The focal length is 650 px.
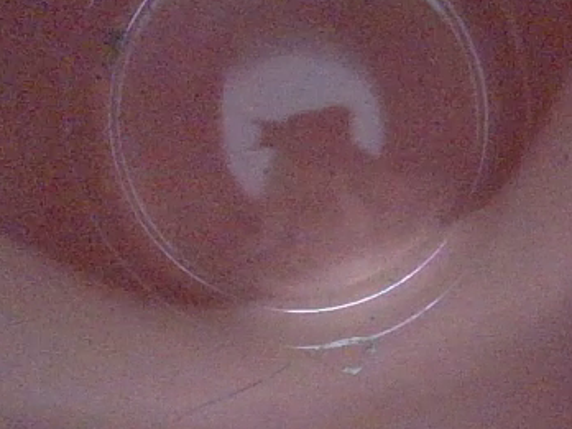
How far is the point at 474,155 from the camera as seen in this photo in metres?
0.124

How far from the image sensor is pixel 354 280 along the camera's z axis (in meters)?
0.132

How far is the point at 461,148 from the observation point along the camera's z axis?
0.125 m

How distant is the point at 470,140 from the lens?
0.408ft
